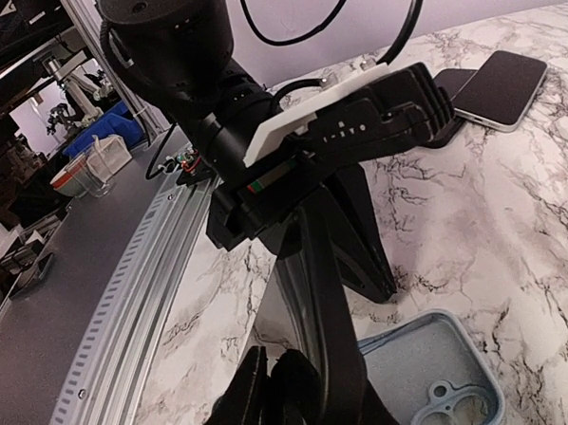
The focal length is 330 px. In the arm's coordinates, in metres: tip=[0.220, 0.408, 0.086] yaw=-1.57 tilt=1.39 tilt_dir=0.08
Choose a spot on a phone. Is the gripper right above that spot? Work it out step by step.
Phone: pixel (495, 100)
Where the gripper would land: (360, 414)
Error right in the picture ≈ 0.179 m
Error up in the picture ≈ 0.222 m
Picture right, in the arm's axes = (cos(yaw), sin(yaw)) = (cos(-1.57), sin(-1.57)) = (0.001, -1.000)
Picture up, in the arm's axes = (-sin(yaw), cos(yaw)) = (1.000, 0.001)
Move = error right × picture right + error up × picture up = 0.179 × (0.001, -1.000) + 0.222 × (1.000, 0.001) = (0.222, -0.179) m
Goal = tip + move = (0.220, 0.408) + (0.222, -0.179) = (0.442, 0.229) m
Distance to move = √(0.222² + (-0.179)²) = 0.285 m
Lined up (within 0.02 m)? 0.285 ≥ 0.02, so no
